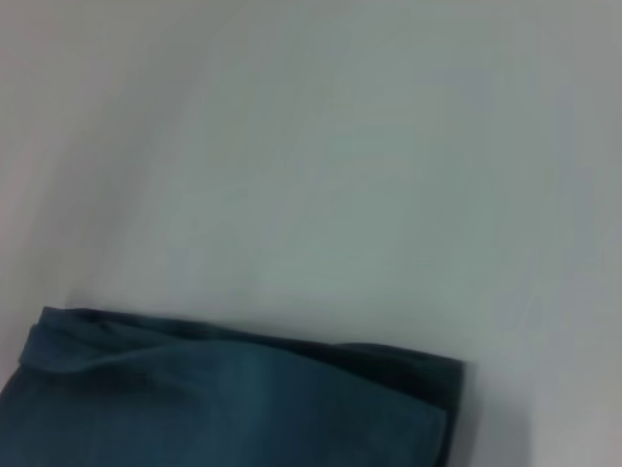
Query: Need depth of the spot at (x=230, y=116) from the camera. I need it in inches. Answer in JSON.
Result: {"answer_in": 19.0}
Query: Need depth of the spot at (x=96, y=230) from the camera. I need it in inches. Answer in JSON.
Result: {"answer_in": 20.3}
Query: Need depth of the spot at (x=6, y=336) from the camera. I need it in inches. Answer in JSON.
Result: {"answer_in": 20.7}
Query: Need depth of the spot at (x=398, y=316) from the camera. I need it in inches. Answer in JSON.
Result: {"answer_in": 14.1}
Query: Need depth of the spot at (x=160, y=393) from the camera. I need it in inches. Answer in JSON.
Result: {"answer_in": 14.9}
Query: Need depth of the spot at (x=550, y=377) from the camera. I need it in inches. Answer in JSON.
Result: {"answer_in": 12.1}
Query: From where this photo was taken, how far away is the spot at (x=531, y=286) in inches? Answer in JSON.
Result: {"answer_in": 12.8}
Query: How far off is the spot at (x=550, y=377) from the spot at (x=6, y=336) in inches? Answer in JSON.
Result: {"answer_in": 14.6}
